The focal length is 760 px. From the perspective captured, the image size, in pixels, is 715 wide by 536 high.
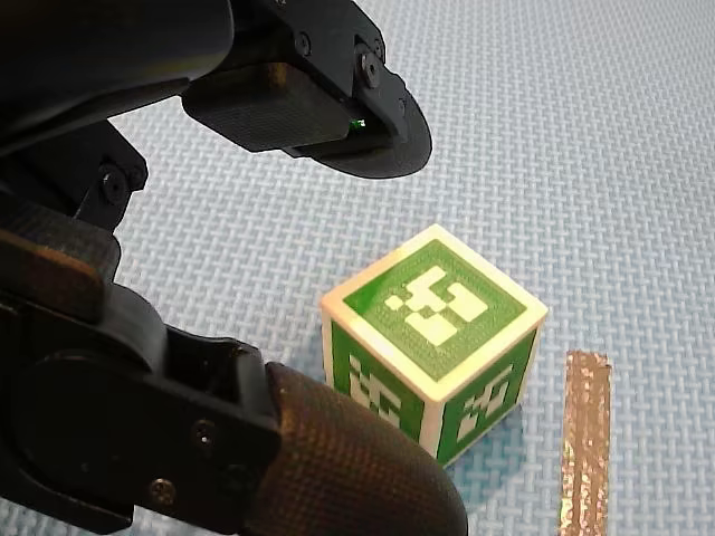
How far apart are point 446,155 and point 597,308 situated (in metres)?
0.07

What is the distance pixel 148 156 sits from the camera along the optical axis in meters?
0.24

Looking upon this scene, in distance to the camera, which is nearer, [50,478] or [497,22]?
[50,478]

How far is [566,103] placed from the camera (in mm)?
252

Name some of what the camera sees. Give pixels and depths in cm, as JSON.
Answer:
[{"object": "green cube", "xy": [430, 334], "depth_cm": 14.2}]

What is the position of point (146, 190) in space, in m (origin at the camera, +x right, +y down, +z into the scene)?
(-0.049, -0.036, 0.231)

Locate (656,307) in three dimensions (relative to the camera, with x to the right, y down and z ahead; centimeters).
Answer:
(9.6, 0.0, 18.5)

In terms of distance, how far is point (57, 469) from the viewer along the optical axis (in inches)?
3.22

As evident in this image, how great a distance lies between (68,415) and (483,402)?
0.09 metres

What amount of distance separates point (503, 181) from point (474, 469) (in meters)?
0.10

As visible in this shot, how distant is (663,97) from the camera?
10.08 inches

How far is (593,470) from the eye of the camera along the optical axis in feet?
0.51

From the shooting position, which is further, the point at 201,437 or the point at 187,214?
the point at 187,214

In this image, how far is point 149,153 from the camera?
0.804ft

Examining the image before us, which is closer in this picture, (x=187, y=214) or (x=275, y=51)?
(x=275, y=51)

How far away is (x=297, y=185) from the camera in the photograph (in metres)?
0.23

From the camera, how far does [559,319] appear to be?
185 mm

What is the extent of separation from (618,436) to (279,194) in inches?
4.78
